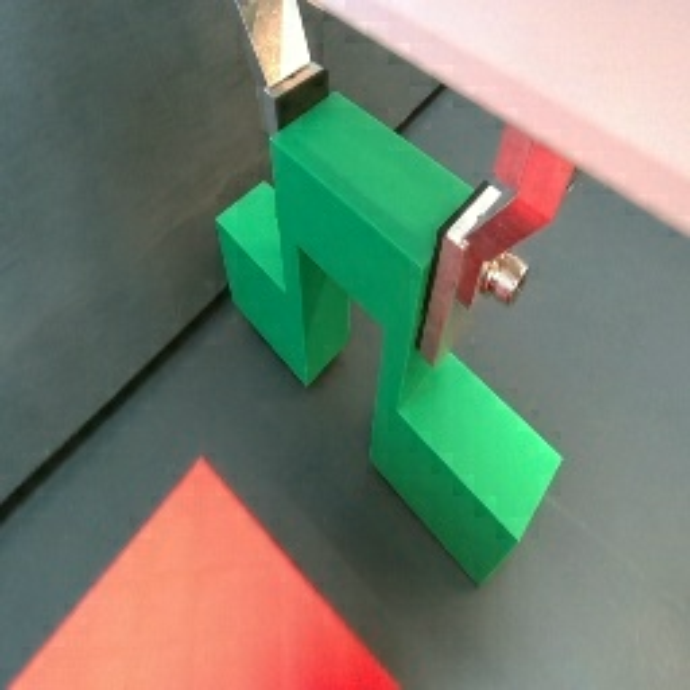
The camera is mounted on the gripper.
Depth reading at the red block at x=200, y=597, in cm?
11.8
